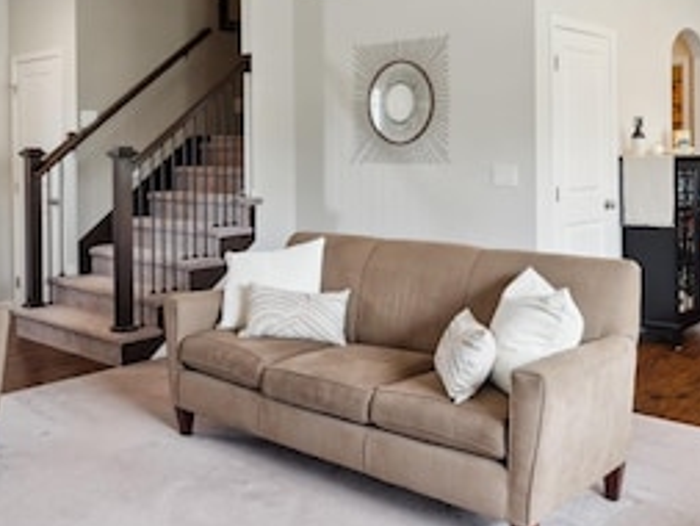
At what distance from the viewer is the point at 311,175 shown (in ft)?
19.6

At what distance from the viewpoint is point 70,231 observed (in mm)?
6701

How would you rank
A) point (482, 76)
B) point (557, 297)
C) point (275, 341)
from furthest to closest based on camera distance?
1. point (482, 76)
2. point (275, 341)
3. point (557, 297)

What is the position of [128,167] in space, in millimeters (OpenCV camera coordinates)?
(-1414, -632, 5389)

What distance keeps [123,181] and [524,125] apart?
2.56 m

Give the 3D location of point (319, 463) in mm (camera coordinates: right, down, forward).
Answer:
(-117, 805, 3579)

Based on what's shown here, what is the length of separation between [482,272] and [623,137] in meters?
2.71

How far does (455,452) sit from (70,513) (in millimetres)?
1420

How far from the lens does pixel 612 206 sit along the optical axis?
5.52 m

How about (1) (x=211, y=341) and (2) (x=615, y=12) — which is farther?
(2) (x=615, y=12)

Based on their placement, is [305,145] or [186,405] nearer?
[186,405]

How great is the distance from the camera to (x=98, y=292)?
6.03m

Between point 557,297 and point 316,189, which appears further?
point 316,189

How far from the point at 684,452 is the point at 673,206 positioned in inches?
87.5

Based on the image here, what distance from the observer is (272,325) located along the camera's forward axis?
3.77m

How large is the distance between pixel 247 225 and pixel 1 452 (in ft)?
8.96

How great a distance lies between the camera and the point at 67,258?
6687 mm

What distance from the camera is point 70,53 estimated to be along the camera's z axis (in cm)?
635

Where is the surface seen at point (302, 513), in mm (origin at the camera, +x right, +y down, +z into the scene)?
(-160, 875, 3131)

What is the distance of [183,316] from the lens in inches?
153

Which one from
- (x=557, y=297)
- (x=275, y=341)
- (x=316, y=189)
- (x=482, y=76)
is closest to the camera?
(x=557, y=297)

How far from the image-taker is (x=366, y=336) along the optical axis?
12.4 ft

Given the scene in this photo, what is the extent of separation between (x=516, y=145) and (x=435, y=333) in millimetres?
1696
